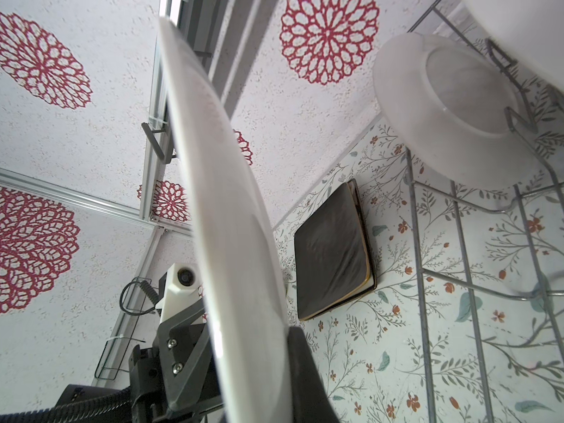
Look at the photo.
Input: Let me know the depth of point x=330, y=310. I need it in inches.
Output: 17.0
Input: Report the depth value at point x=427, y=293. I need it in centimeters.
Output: 29.6
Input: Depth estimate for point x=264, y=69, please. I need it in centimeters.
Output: 46.6
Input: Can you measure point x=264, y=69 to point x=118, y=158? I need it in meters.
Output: 0.473
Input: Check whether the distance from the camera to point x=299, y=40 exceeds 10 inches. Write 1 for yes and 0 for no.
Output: 1
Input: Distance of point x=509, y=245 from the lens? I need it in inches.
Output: 9.3
